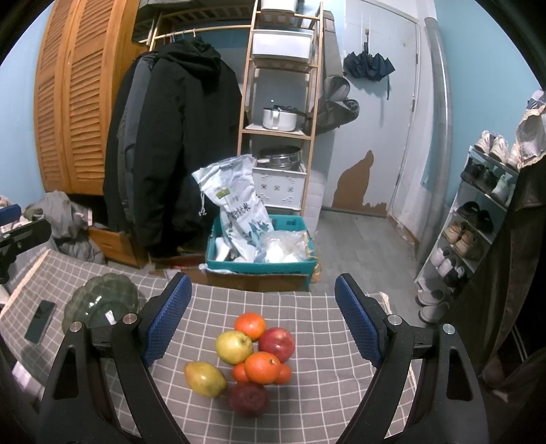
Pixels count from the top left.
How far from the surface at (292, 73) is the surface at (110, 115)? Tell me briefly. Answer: The distance is about 34.5 inches.
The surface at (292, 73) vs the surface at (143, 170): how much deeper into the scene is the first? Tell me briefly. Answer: By about 12.0 inches.
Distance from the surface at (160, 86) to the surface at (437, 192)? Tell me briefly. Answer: My estimate is 64.3 inches.
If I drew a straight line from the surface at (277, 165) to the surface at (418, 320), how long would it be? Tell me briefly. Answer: Straight line: 43.0 inches.
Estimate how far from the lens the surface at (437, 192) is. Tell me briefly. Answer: The depth is 41.9 inches.
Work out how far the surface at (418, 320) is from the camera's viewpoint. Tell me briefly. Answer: The camera is 31.6 inches from the surface at (418, 320).
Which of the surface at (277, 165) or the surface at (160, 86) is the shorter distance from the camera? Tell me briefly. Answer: The nearer one is the surface at (160, 86).
